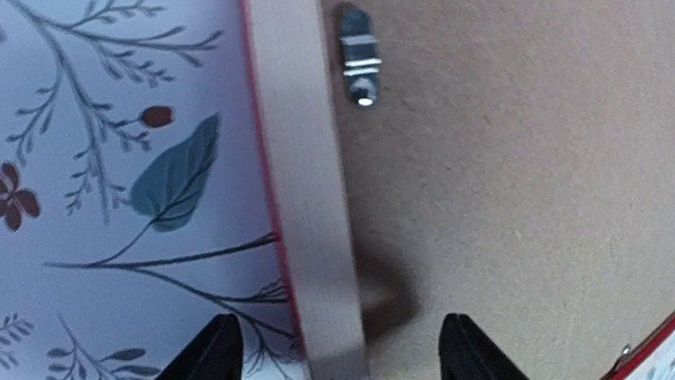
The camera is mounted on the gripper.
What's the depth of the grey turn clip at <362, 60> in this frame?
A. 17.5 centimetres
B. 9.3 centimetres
B. 9.3 centimetres
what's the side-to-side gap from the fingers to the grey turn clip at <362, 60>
0.5 centimetres right
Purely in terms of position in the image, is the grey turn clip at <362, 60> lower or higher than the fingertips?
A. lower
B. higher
B. higher
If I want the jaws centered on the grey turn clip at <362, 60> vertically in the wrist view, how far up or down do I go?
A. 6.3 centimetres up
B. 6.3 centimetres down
A. 6.3 centimetres up
